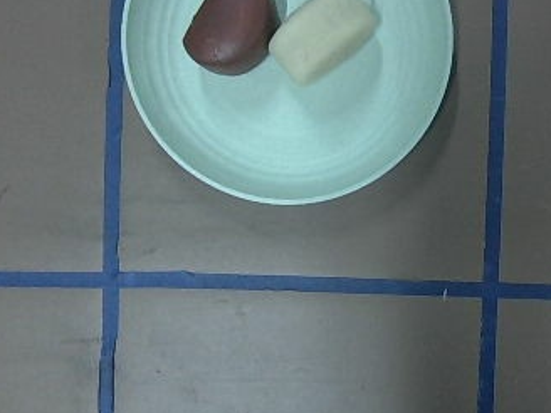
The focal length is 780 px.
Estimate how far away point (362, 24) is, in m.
0.464
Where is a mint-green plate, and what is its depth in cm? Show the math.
Location: (272, 140)
Opposite edges: (123, 38), (452, 38)
Span in the image = 452 - 123 = 329 px
Actual span ~ 19.9 cm
Depth = focal length * actual span / span in the image = 780 * 19.9 / 329 = 47.2 cm
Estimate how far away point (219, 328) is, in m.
0.496
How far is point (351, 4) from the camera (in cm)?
46.2
